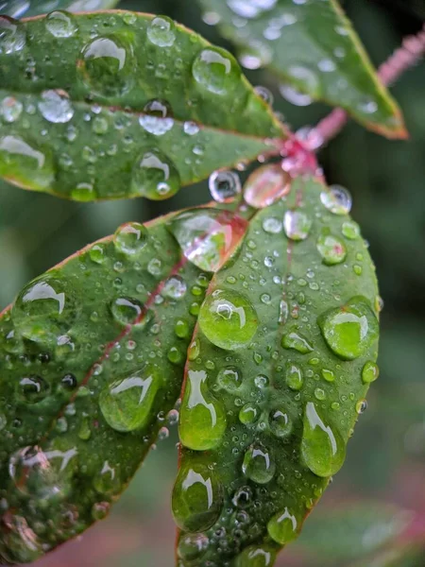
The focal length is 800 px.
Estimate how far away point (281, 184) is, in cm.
10.1
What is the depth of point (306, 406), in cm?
8.0
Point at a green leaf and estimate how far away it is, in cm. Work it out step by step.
Pixel: (275, 380)
Edges: (224, 564), (326, 190)
Size in the image = sqrt((326 - 224)^2 + (564 - 190)^2) = 388 px
Actual size ≈ 3.9 cm
Depth = focal length * actual size / size in the image = 800 * 3.9 / 388 = 8.0 cm
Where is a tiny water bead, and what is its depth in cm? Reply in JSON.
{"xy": [200, 415], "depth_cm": 7.8}
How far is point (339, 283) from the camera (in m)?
0.086
